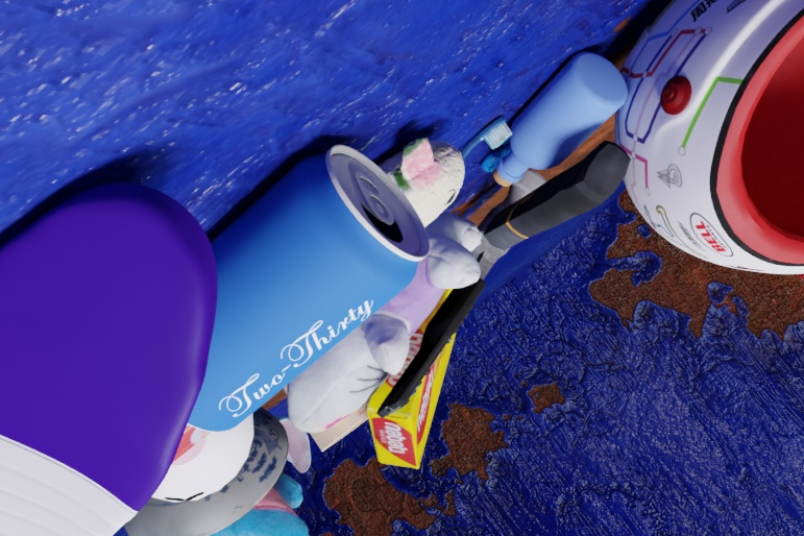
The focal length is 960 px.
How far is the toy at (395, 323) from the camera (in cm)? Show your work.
Opposite edges: (476, 227), (297, 429)
Actual size ≈ 22.5 cm
Size in pixels = √((476 − 297)² + (429 − 227)²) = 270 px
Depth = focal length × actual size / size in pixels = 960 × 22.5 / 270 = 80.0 cm
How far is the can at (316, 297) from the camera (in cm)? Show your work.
Opposite edges: (188, 420), (423, 224)
Actual size ≈ 15.1 cm
Size in pixels = √((423 − 188)² + (420 − 224)²) = 306 px
Depth = focal length × actual size / size in pixels = 960 × 15.1 / 306 = 47.4 cm
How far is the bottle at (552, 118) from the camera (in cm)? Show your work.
Opposite edges: (494, 176), (614, 66)
Actual size ≈ 11.9 cm
Size in pixels = √((614 − 494)² + (176 − 66)²) = 163 px
Depth = focal length × actual size / size in pixels = 960 × 11.9 / 163 = 70.1 cm
